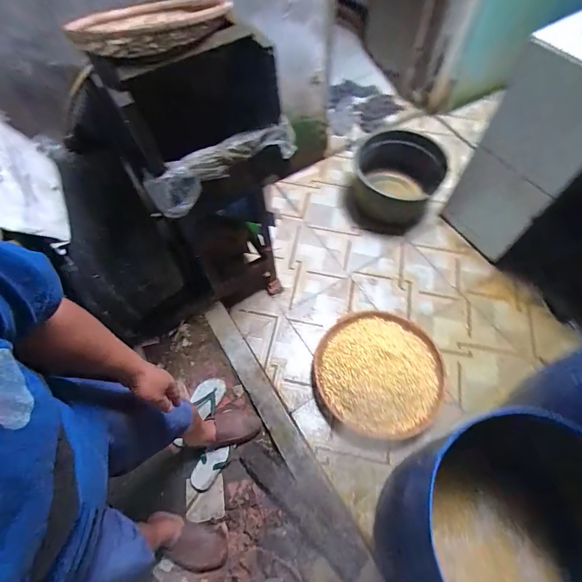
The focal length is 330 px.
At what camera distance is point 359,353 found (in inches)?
54.89

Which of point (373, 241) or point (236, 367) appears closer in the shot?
point (236, 367)

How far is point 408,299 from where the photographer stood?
5.443 ft

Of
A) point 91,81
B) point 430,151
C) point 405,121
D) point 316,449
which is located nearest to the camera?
point 91,81

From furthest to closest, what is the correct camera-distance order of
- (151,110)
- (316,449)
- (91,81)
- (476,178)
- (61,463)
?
(476,178) → (316,449) → (91,81) → (151,110) → (61,463)

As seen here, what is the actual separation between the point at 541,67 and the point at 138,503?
6.654ft

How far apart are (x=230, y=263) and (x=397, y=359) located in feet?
2.67

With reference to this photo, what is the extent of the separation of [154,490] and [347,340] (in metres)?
0.93

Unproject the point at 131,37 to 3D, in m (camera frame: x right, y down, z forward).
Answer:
(-0.305, -0.483, 0.628)

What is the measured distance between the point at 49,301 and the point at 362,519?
127.5cm

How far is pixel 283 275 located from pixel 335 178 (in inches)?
28.60

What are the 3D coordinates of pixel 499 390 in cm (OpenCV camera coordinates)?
(98.7, 47.0, 155.8)

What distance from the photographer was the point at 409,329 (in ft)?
5.04

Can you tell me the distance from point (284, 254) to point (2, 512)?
1572mm

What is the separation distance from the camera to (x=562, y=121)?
47.33 inches

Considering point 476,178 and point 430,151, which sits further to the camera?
point 430,151

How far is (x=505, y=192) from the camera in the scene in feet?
4.83

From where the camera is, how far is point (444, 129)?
206.1cm

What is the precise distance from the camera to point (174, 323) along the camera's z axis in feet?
5.04

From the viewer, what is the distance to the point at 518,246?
1.51 metres

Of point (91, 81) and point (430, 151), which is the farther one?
point (430, 151)

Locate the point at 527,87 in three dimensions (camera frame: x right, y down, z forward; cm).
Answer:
(85.4, -73.6, 119.0)

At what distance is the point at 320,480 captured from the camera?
1.13 metres
